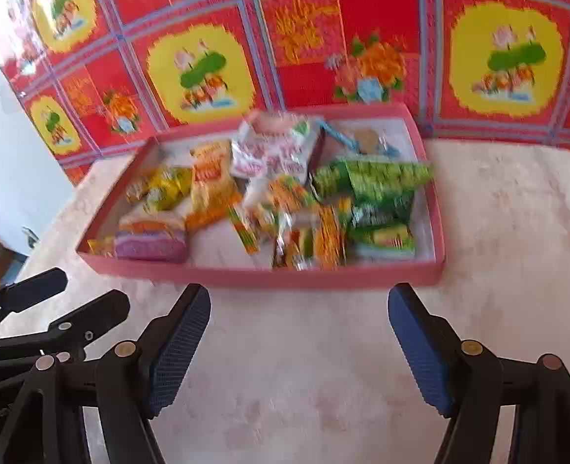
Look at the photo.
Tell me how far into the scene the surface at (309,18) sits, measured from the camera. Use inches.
7.8 in
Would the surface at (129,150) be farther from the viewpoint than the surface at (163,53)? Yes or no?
Yes
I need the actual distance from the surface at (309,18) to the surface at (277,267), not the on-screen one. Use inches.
7.6 in
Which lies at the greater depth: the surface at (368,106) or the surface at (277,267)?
The surface at (368,106)
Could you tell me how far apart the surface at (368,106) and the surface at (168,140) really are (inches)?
8.7 in
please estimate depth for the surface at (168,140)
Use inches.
12.5 in
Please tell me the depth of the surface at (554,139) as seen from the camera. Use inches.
8.2 in
